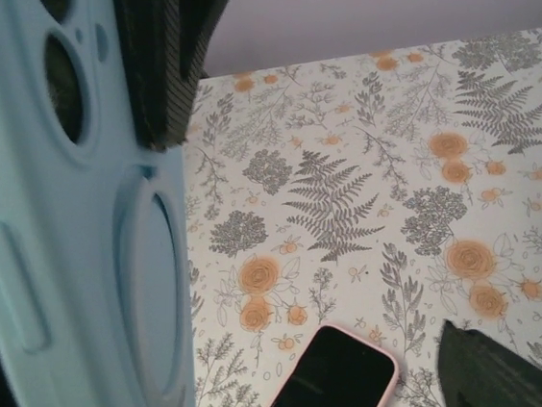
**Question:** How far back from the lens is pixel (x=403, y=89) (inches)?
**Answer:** 20.5 in.

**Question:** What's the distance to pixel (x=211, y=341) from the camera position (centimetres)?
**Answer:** 36.9 cm.

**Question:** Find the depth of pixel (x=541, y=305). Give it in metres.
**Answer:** 0.320 m.

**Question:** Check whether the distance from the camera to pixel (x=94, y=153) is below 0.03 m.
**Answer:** No.

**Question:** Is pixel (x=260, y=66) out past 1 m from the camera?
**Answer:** No.

